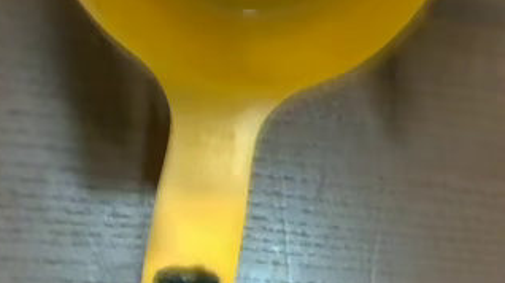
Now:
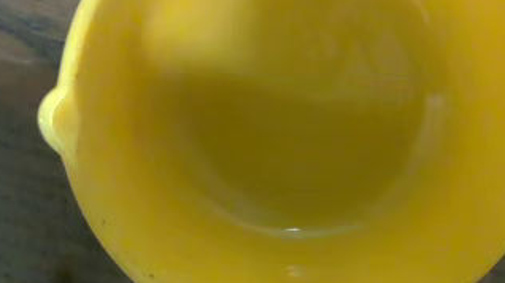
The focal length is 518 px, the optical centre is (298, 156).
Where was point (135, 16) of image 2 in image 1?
out of view
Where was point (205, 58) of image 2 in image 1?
out of view
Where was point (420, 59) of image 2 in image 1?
out of view
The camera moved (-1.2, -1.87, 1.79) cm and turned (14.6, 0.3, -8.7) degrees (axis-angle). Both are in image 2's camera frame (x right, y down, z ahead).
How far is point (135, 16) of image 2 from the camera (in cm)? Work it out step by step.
In image 1: out of view, so can't triangulate
Depth by eye ≈ 7.9 cm
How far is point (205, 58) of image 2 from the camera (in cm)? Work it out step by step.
In image 1: out of view, so can't triangulate
Depth by eye ≈ 8.9 cm
